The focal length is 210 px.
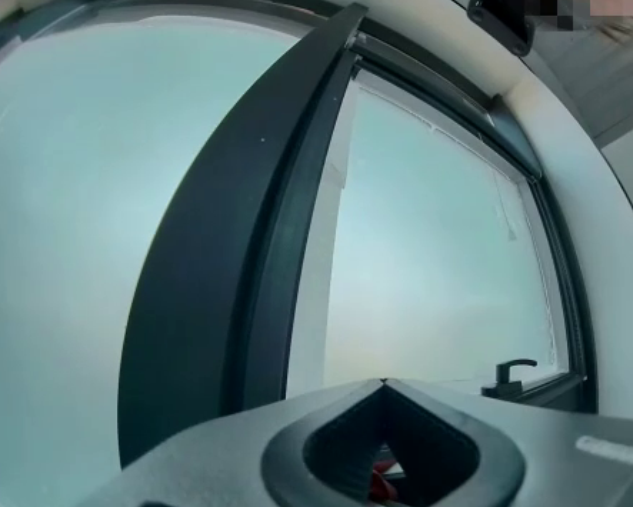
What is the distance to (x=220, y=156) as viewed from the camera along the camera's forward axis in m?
0.201

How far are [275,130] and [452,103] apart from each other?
56.4 cm

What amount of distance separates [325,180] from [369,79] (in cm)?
38.5

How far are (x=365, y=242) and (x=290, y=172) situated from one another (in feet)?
0.521

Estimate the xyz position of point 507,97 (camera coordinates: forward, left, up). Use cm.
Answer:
(78.2, -98.8, 94.3)

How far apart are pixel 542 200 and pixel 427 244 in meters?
0.640

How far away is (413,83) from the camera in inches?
18.17

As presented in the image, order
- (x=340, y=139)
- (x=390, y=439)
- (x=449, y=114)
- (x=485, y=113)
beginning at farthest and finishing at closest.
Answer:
(x=485, y=113) > (x=449, y=114) > (x=340, y=139) > (x=390, y=439)

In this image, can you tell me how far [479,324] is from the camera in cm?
32.8

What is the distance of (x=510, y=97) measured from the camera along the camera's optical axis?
762 millimetres

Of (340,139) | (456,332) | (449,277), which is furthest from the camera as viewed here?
(340,139)

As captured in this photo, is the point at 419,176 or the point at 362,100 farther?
the point at 362,100

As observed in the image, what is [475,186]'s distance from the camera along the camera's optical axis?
0.507m

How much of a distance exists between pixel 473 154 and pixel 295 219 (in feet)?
2.344

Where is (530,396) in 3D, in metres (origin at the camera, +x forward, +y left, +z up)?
(0.218, -0.380, -0.265)

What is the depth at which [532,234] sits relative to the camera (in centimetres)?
52.6

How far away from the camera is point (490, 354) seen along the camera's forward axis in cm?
30.6

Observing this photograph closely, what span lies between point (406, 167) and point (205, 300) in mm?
458

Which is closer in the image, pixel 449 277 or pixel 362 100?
pixel 449 277

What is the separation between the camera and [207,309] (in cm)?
15.1

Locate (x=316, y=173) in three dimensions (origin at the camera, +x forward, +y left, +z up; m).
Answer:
(0.257, 0.002, 0.095)

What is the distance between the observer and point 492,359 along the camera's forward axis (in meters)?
0.303

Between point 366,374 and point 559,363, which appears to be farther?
point 559,363
